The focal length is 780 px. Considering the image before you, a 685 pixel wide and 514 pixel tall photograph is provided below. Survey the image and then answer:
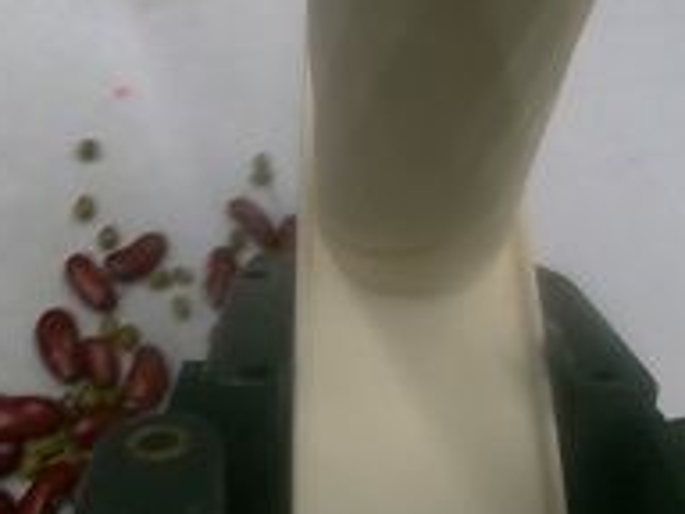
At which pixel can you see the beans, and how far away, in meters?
(41, 408), 0.149 meters

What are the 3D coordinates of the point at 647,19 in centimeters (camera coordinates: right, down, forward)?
(12.5, -9.7, 32.3)

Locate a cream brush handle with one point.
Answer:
(433,462)

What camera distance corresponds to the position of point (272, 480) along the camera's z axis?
3.08 inches

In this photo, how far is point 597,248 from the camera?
23.9 cm

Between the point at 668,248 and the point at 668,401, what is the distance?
0.057 metres

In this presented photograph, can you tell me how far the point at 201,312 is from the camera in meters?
0.178

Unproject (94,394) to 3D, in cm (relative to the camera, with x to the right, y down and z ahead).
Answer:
(-5.0, 2.8, 15.6)

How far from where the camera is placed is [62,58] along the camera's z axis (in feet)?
0.666

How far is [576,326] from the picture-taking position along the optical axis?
90 millimetres

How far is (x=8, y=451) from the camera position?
0.144 m

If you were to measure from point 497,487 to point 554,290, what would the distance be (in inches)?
1.16

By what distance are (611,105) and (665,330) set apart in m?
0.092

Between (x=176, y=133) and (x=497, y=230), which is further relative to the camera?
(x=176, y=133)

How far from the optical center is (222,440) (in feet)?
0.257

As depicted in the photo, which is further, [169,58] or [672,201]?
[672,201]

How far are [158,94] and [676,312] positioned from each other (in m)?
0.165

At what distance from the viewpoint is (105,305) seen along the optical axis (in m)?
0.168

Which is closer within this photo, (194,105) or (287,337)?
(287,337)
